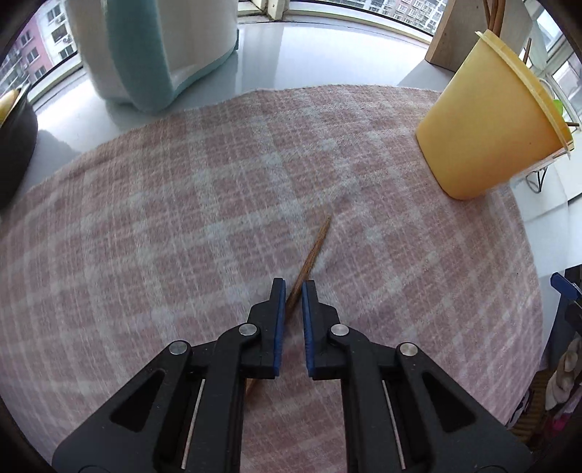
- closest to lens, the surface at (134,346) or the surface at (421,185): The surface at (134,346)
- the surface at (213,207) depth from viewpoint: 12.5 cm
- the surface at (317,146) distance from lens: 15.1 cm
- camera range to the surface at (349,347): 7.0 cm
